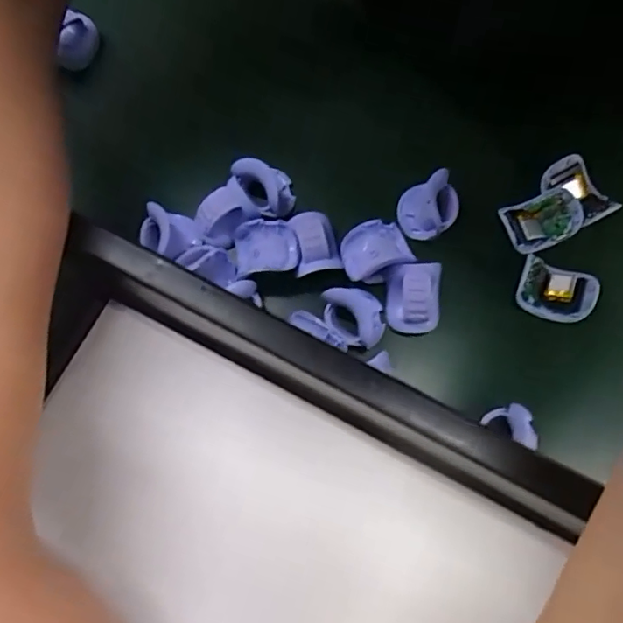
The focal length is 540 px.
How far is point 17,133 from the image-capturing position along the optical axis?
215 mm

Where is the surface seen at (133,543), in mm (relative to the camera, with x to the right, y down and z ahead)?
(-87, 113, 264)

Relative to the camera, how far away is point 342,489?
278mm

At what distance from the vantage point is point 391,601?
25.0 cm

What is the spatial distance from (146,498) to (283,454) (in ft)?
0.24

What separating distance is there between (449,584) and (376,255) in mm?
166

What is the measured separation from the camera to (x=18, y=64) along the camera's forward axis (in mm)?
217

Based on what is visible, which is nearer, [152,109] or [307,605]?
[307,605]

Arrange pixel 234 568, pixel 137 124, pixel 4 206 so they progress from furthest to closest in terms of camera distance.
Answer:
pixel 137 124 > pixel 234 568 > pixel 4 206

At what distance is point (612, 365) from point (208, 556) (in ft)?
0.93

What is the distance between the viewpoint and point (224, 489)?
11.05 inches

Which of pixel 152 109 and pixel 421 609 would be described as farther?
pixel 152 109

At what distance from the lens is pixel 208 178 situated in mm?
454

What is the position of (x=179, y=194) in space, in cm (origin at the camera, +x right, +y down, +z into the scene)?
(-10.7, -9.5, 44.1)

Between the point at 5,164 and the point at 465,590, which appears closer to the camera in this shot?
the point at 5,164

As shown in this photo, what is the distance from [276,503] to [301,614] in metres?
0.05

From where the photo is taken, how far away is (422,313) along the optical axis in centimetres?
28.9

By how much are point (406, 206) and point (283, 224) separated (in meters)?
0.08

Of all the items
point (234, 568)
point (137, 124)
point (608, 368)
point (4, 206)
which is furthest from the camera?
point (137, 124)

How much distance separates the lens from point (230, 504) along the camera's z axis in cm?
27.8

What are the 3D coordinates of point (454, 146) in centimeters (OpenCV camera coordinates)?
(12.5, -14.4, 47.2)

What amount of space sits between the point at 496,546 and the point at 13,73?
0.28 metres

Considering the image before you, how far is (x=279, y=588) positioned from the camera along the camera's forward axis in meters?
0.26
